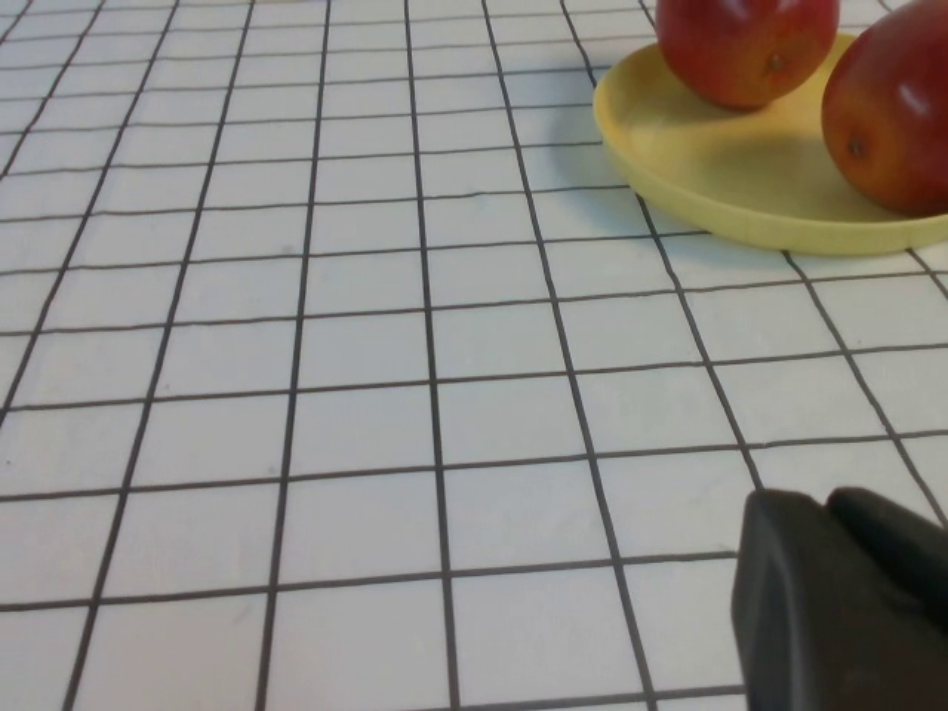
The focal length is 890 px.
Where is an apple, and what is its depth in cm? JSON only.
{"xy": [742, 52], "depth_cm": 40.6}
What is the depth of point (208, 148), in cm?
44.3
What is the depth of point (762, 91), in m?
0.424
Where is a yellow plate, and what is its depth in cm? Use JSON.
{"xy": [756, 178], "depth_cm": 40.7}
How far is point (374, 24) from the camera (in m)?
0.552
